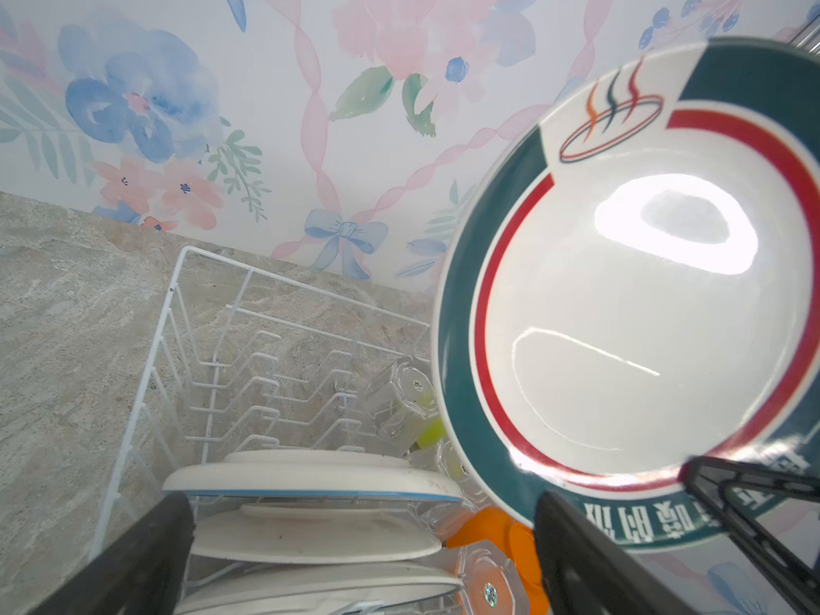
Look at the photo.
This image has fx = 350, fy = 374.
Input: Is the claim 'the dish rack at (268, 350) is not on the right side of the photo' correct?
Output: yes
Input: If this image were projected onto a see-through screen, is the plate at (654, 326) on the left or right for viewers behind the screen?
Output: left
